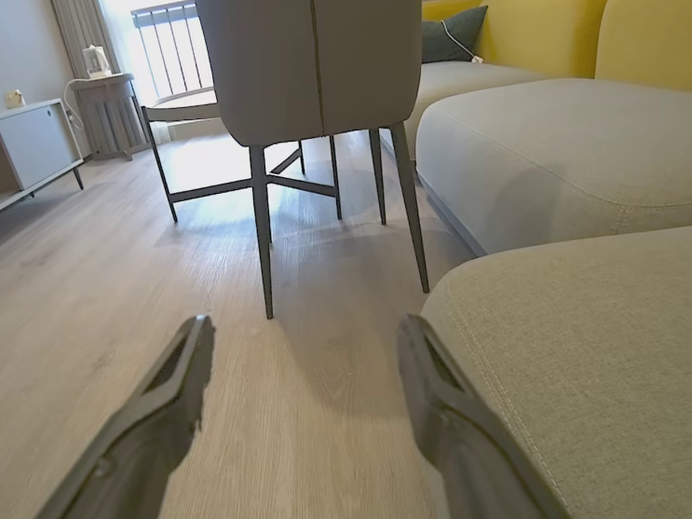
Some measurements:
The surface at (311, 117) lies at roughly 94.1 centimetres from the camera.
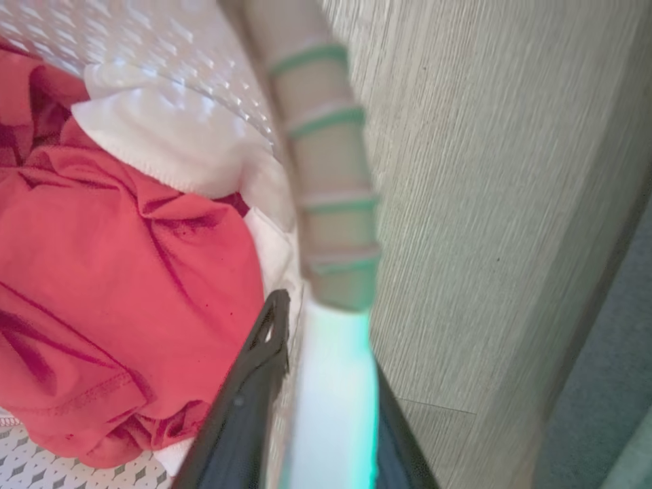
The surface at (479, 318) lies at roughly 24.1 centimetres from the camera.
